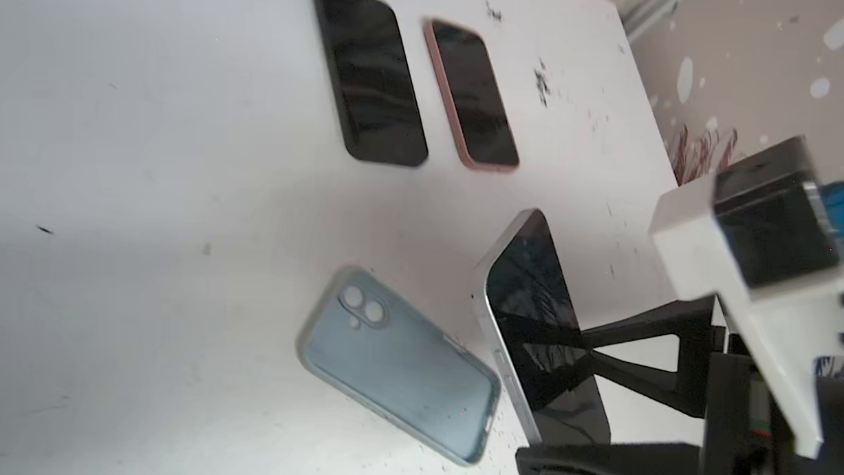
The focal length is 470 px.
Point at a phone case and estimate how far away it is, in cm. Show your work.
Location: (384, 356)
Opposite edges: (317, 308), (491, 418)
Apparent span = sqrt((491 - 317)^2 + (418 - 308)^2) = 206 px
Real span: about 15.3 cm
Distance = focal length * real span / apparent span = 470 * 15.3 / 206 = 34.9 cm
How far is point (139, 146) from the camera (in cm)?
26.7
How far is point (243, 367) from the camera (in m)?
0.267
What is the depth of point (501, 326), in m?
0.181
